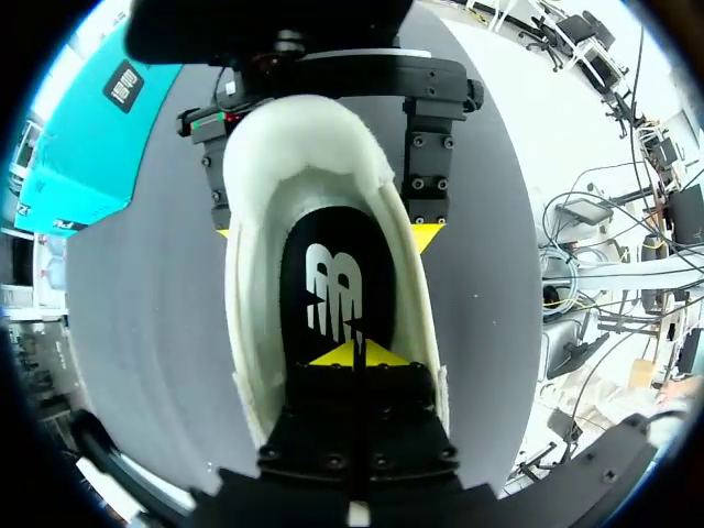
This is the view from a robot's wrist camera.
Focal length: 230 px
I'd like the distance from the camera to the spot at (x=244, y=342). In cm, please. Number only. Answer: 7.4
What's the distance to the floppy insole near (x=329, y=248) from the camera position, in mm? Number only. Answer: 123
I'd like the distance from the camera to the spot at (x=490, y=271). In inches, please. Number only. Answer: 6.4
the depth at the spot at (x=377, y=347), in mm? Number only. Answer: 105
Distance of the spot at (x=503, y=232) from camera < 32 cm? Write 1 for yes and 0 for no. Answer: 1
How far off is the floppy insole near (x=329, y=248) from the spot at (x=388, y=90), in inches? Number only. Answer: 3.3
